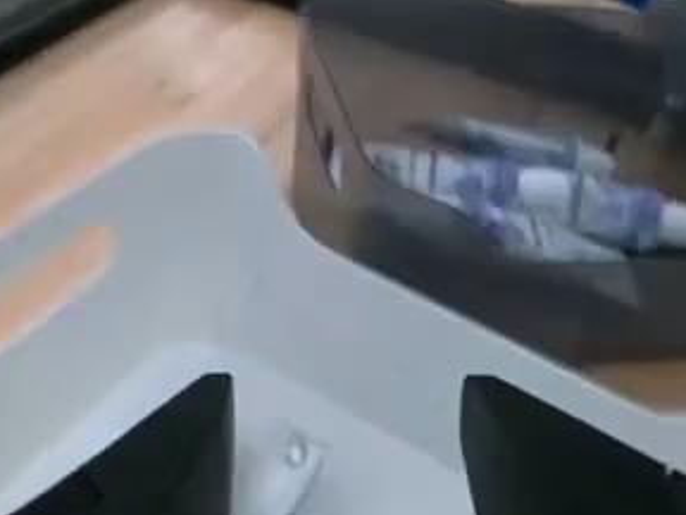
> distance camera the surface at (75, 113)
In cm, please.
35.2
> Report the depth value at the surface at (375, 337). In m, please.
0.229
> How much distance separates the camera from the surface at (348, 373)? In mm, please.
239
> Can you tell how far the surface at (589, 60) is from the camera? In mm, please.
376
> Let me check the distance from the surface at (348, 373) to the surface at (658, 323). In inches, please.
4.7
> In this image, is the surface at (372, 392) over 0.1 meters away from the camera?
yep
